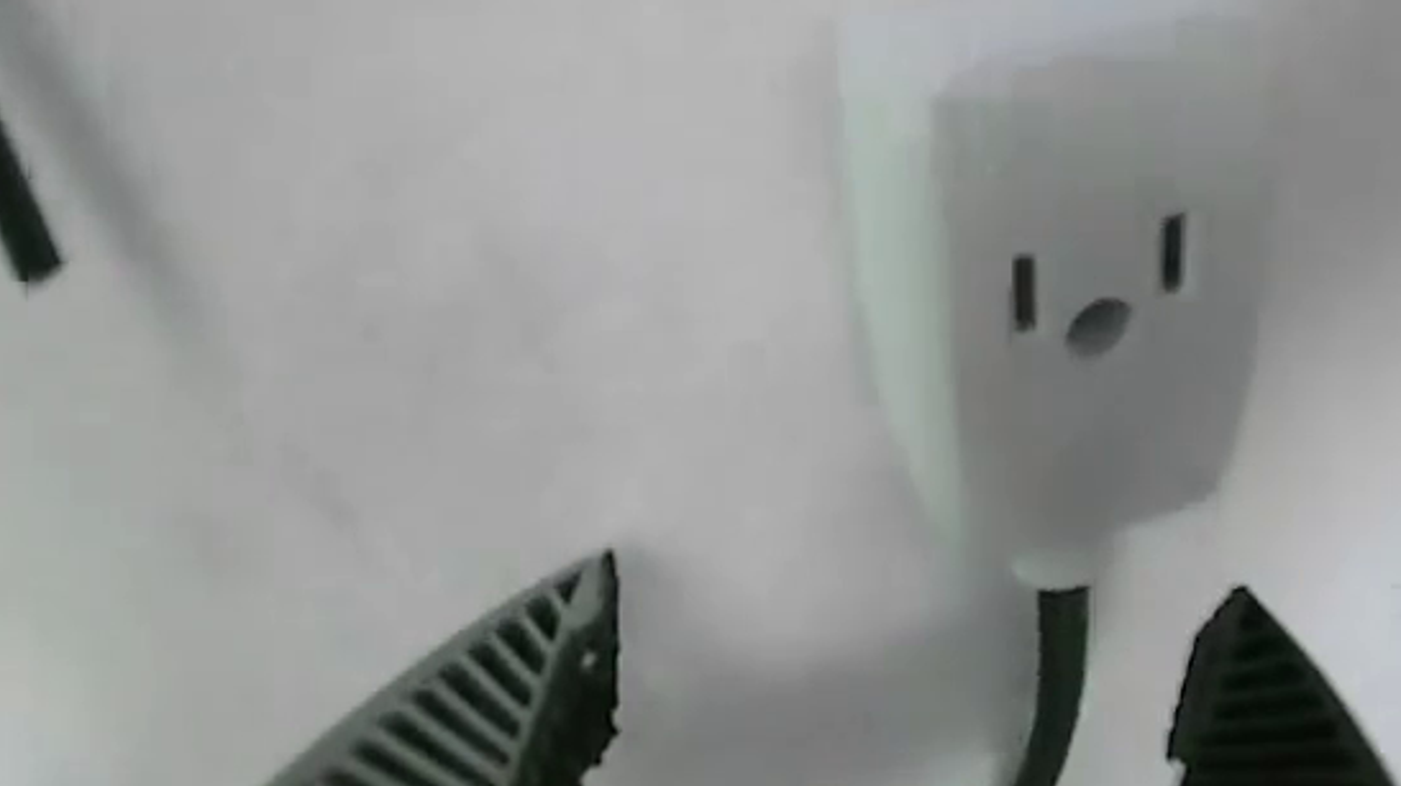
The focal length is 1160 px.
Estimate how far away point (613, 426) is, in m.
0.121
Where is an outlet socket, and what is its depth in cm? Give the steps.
Location: (1094, 308)
Edges: (860, 292), (1263, 253)
Span in pixels = √((1263 - 860)² + (292 - 253)²) = 405 px
True span ≈ 4.0 cm
Distance from the camera = focal length · true span / span in pixels = 1160 · 4.0 / 405 = 11.5 cm
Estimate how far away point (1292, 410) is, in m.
0.137
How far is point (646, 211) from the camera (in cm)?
10.9
